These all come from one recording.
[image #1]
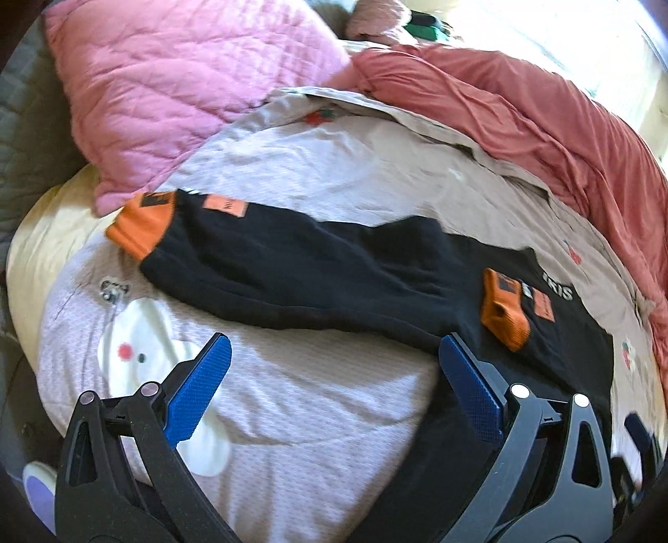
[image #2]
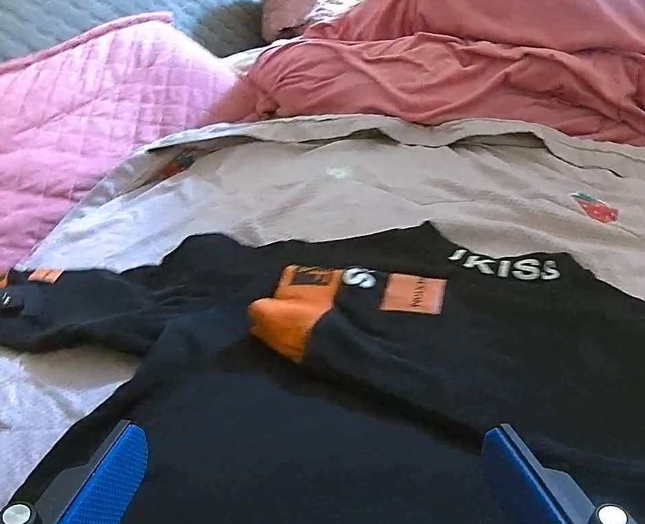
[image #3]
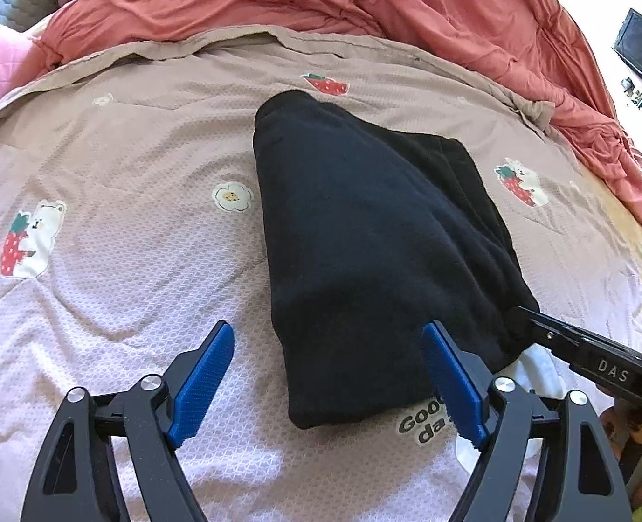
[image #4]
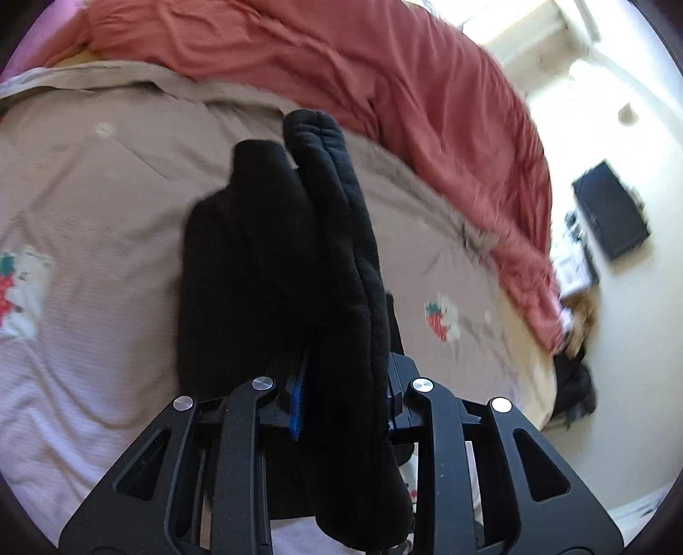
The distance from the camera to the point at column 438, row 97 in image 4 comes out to 477 mm.
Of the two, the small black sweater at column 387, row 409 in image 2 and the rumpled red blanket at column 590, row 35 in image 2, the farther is the rumpled red blanket.
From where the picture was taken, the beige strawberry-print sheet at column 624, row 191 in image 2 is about 413 mm away.
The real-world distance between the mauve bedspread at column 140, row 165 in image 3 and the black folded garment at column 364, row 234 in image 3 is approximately 220 mm.
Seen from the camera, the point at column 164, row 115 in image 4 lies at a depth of 254 mm.
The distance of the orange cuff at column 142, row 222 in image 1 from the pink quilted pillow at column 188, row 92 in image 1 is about 227 mm.
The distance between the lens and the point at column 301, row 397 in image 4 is 78 mm.
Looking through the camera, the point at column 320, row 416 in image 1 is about 154 mm away.
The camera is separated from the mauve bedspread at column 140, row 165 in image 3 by 220 mm.
